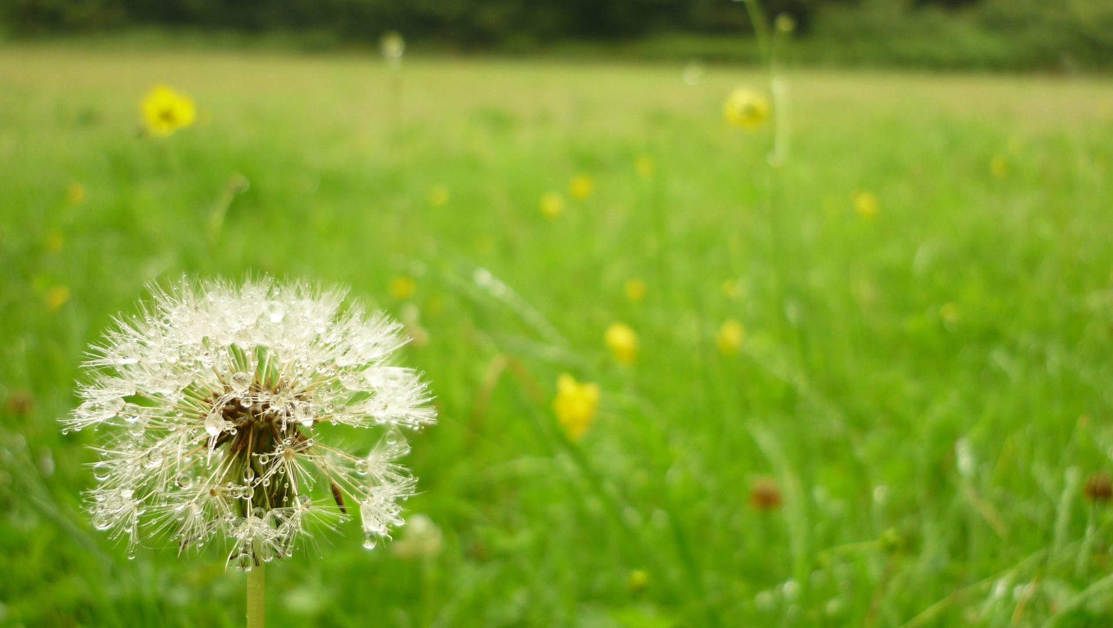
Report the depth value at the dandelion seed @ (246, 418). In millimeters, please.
Somewhere near 96 millimeters.

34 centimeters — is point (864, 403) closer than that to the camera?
yes

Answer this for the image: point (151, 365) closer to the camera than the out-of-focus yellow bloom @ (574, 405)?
yes

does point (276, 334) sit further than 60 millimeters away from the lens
yes

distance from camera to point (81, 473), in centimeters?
Close to 21 centimeters.

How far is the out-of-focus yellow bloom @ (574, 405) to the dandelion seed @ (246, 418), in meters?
roughly 0.12 meters

